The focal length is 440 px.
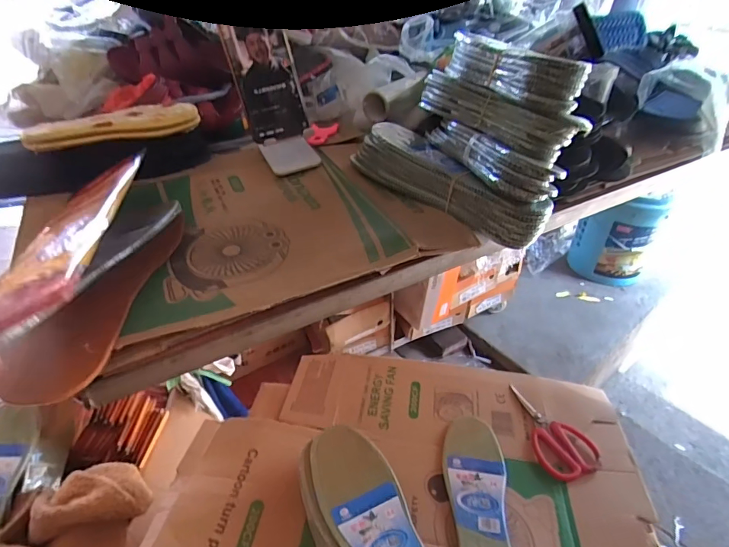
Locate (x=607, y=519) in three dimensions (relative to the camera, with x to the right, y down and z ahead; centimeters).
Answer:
(27.1, 27.5, 48.8)

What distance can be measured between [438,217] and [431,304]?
2.002ft

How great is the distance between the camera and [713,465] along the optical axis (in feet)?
4.246

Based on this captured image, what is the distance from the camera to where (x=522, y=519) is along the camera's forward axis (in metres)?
0.493

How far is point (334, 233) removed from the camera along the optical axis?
0.454m

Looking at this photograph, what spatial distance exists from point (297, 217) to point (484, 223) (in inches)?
7.98

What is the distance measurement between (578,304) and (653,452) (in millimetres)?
537

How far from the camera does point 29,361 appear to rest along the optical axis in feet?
1.013

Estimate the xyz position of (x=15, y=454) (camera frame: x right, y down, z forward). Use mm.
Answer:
(-521, 269, 647)

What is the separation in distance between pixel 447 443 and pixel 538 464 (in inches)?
4.40

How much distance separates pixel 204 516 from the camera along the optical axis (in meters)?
0.476

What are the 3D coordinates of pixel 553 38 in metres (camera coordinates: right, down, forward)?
(0.314, -0.390, 0.724)

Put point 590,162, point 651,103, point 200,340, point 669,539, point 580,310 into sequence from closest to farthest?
point 200,340 < point 590,162 < point 651,103 < point 669,539 < point 580,310

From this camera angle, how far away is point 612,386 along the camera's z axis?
1488mm

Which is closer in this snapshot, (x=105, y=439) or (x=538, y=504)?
(x=538, y=504)

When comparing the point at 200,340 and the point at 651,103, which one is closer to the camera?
the point at 200,340

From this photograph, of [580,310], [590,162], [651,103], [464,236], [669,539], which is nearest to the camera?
[464,236]

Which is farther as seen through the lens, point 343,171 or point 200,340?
point 343,171

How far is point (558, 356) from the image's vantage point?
1.310 metres

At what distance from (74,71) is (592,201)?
29.00 inches

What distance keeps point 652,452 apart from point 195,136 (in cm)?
127.1

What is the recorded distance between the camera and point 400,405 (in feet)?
2.019

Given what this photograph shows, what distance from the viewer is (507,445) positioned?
569mm
